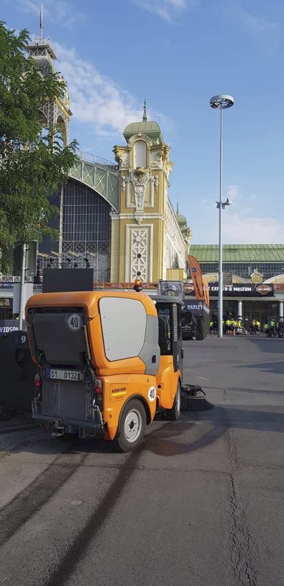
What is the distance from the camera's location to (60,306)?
18.4 ft

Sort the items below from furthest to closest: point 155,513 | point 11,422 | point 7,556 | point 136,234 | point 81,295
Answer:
point 136,234 → point 11,422 → point 81,295 → point 155,513 → point 7,556

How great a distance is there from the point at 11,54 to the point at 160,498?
27.8 ft

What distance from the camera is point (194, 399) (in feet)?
30.2

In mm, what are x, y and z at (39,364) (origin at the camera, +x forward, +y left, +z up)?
(6180, 1457, -1016)

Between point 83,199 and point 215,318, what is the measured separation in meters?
23.2

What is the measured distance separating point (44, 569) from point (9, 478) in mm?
2095

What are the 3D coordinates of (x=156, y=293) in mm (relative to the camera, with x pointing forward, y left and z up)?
(49312, -1690, -34)

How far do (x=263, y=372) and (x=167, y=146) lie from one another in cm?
4173

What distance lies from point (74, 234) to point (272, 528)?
54.6 meters

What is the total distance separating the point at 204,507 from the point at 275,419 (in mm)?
4506

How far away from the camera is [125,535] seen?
12.3ft

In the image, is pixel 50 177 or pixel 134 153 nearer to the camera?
pixel 50 177

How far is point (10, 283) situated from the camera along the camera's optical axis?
54.9 m

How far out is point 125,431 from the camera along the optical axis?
6.02m

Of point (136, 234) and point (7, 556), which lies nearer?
point (7, 556)

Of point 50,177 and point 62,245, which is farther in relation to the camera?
point 62,245

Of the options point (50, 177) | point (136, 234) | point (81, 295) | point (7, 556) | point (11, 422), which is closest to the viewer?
point (7, 556)

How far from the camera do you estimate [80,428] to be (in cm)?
568

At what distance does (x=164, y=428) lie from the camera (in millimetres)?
7559

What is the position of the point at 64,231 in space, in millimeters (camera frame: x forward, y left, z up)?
(56406, 9981, 8009)

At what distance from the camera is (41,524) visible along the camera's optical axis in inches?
157

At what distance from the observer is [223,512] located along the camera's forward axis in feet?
13.9
